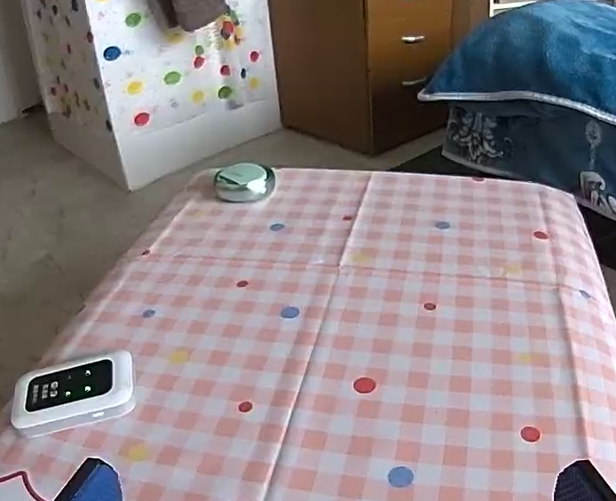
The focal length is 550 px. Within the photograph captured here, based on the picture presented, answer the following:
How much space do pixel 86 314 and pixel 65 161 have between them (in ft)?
5.700

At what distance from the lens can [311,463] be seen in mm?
304

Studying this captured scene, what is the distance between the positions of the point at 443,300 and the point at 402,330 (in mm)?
49

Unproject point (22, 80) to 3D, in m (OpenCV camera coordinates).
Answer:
(-1.594, -0.990, 2.675)

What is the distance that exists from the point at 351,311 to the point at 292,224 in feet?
0.487

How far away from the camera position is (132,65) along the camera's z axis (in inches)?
58.06

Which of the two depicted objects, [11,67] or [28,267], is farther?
[11,67]

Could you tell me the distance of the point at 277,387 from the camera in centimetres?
35.7

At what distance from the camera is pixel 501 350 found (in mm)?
367

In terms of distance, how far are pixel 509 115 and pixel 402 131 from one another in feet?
3.425

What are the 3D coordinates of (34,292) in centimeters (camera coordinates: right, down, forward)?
(-68.7, 8.9, 124.9)

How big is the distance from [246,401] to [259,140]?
1569 mm

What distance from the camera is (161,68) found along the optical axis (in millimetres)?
1536

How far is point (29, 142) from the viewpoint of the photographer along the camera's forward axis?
2.279 meters

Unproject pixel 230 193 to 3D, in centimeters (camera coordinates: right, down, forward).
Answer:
(-8.3, -6.2, 58.5)

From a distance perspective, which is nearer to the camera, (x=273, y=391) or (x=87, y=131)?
(x=273, y=391)

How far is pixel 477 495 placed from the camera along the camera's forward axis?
27.3cm

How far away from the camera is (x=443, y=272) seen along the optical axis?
451mm

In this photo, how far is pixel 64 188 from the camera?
5.751 feet

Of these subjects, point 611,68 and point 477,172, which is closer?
point 611,68

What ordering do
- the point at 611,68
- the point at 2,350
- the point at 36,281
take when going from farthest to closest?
the point at 36,281
the point at 2,350
the point at 611,68

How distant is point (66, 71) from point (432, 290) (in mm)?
1681

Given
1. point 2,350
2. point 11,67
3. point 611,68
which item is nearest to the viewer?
point 611,68
